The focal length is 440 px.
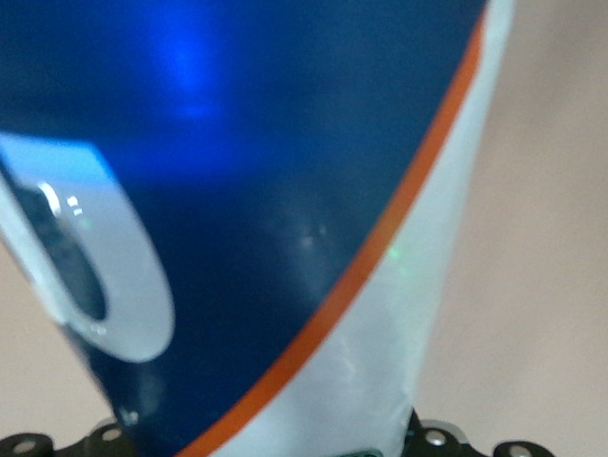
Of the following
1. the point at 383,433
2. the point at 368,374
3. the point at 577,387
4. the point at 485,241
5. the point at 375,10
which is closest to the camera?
the point at 383,433

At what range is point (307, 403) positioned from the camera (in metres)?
0.10

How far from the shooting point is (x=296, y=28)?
0.16 meters

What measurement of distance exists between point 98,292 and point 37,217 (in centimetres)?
3.6

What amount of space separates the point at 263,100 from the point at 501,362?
19.2cm

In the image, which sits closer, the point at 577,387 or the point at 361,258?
the point at 361,258

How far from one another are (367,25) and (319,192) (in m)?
0.07

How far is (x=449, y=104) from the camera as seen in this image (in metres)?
0.19

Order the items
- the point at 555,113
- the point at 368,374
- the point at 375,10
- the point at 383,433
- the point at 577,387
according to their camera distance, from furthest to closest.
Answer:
the point at 577,387
the point at 555,113
the point at 375,10
the point at 368,374
the point at 383,433

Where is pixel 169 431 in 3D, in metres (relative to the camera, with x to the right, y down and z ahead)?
(-0.036, 0.055, 0.116)

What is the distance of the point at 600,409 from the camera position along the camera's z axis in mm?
241

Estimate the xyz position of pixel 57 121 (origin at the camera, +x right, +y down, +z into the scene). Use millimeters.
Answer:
(-84, -36, 151)

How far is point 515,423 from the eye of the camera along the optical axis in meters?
0.25

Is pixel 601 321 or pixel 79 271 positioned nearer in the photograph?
pixel 79 271

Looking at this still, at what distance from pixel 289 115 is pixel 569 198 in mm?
136

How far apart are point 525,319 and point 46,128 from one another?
23.4cm

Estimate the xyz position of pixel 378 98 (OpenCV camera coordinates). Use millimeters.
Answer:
(30, -52, 173)

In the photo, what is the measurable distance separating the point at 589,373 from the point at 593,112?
0.14 m

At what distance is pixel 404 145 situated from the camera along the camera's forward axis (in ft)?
0.60

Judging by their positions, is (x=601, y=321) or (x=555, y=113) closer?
(x=555, y=113)

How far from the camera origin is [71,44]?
14.8 centimetres

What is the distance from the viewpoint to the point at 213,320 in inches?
5.24

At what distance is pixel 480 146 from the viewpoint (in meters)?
0.20
